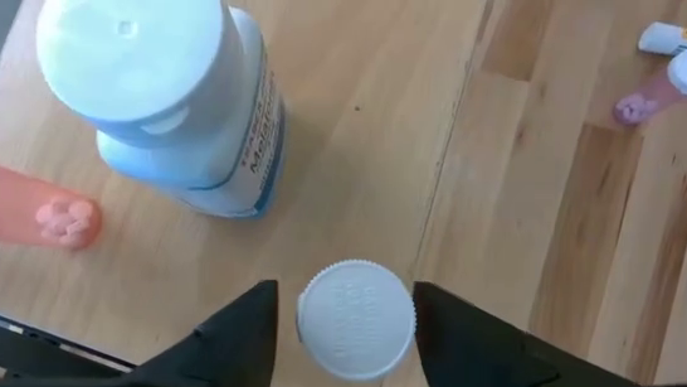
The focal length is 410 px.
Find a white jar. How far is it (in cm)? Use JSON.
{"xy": [181, 107], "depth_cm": 8.1}
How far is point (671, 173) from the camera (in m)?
0.289
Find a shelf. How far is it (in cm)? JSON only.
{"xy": [351, 150], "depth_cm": 15.8}
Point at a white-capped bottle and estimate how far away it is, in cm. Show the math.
Location: (355, 319)
Endpoints: (315, 277), (399, 361)
Size in the image = √((399 − 315)² + (361 − 277)²) = 119 px
Physical size ≈ 2.6 cm
Depth = focal length × physical size ÷ size in the image = 410 × 2.6 ÷ 119 = 9.0 cm
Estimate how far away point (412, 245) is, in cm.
15.1
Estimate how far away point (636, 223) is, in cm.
28.6
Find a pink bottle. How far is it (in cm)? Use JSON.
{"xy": [32, 216], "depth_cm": 13.1}
